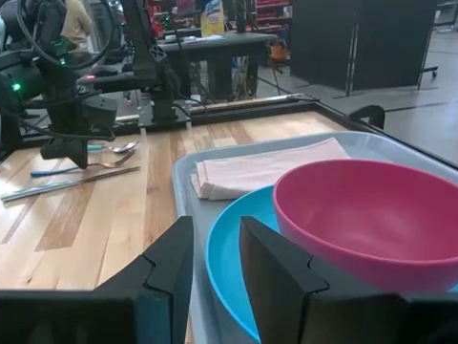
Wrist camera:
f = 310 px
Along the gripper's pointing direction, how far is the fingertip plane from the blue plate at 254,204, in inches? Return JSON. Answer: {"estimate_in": 9.0}
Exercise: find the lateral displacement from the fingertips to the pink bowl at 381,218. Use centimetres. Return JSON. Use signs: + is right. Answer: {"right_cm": 17.8}
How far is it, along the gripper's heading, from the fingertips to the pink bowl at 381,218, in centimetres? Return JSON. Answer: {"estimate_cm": 16.8}
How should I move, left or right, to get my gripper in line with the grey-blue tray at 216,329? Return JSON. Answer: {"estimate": "right"}
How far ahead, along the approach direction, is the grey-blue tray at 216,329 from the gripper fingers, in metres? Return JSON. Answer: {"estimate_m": 0.088}
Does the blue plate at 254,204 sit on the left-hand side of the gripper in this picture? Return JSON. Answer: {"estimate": false}
